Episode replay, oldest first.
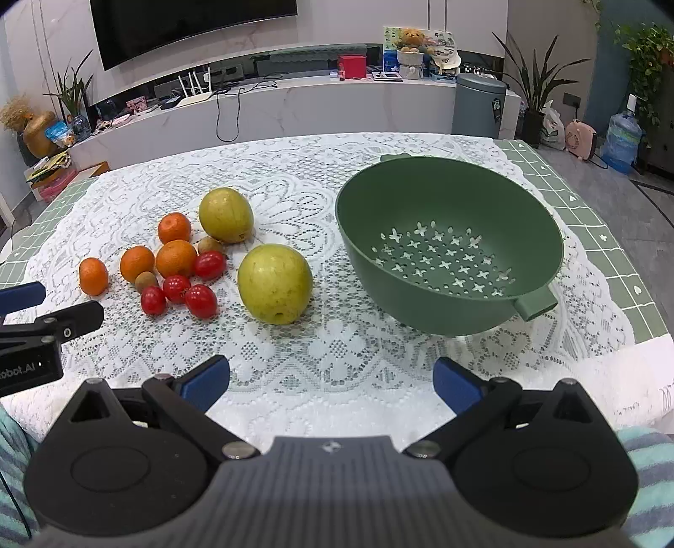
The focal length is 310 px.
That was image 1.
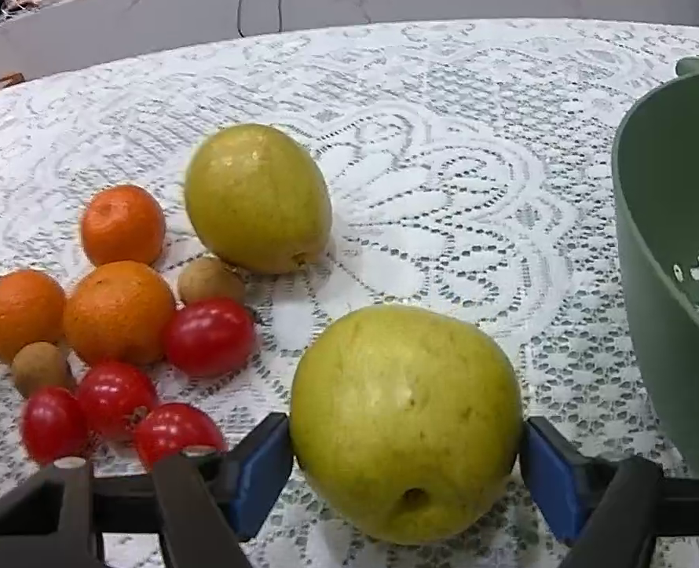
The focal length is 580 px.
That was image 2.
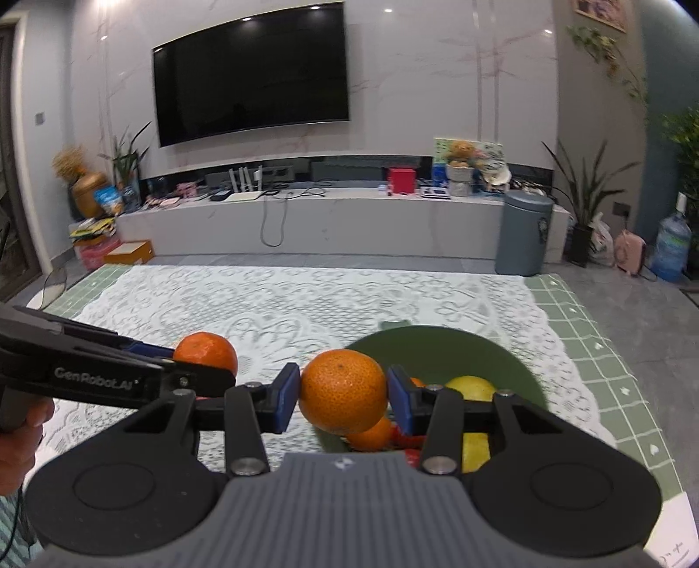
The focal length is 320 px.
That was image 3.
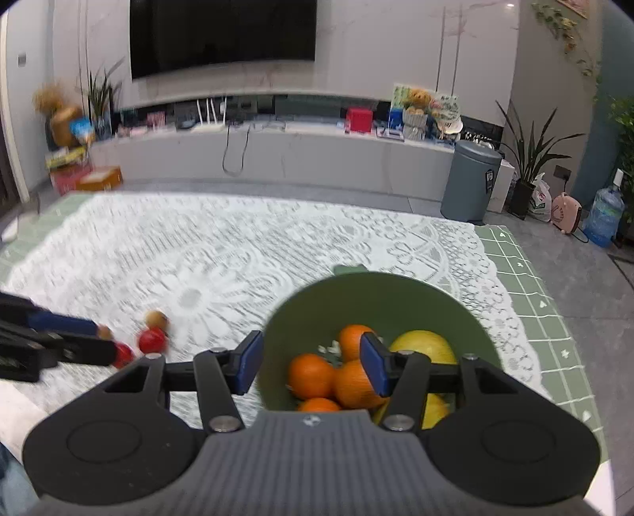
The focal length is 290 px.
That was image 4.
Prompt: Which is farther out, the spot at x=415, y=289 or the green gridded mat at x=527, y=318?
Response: The green gridded mat at x=527, y=318.

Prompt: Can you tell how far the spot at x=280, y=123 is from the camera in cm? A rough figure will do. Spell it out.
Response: One hundred sixty centimetres.

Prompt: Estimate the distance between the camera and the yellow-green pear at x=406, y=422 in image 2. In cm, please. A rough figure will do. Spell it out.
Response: Twelve centimetres.

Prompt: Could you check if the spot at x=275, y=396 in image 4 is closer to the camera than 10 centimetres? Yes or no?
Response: No.

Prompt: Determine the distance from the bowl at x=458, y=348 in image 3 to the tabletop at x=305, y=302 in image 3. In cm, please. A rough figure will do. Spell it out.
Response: Twenty-nine centimetres.

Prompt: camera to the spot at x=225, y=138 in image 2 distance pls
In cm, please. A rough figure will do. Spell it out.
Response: Twenty-four centimetres.

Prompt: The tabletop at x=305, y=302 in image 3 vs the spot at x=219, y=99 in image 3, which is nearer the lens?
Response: The tabletop at x=305, y=302 in image 3.

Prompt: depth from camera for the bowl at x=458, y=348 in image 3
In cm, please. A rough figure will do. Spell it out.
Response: Thirty-one centimetres.

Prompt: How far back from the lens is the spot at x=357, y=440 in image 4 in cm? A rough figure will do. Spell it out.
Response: Five centimetres.

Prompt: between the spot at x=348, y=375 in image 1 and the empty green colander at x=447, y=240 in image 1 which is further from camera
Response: The empty green colander at x=447, y=240 in image 1.

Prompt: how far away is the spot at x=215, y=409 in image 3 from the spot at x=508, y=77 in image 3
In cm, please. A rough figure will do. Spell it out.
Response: Two hundred centimetres.

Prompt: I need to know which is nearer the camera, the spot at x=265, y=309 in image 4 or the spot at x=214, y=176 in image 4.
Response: The spot at x=265, y=309 in image 4.

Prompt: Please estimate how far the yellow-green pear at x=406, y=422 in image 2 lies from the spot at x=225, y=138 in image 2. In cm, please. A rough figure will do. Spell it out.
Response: Sixteen centimetres.

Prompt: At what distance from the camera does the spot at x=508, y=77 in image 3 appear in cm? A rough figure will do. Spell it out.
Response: One hundred thirty-five centimetres.

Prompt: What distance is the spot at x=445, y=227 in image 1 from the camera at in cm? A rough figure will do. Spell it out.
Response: Thirty-four centimetres.

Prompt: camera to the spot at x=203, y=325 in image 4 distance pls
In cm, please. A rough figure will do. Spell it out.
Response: Thirty-three centimetres.

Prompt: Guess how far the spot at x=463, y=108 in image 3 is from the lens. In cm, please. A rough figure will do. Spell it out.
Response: One hundred fifty centimetres.

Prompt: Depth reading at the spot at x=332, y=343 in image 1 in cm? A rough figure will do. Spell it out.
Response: Twenty-six centimetres.

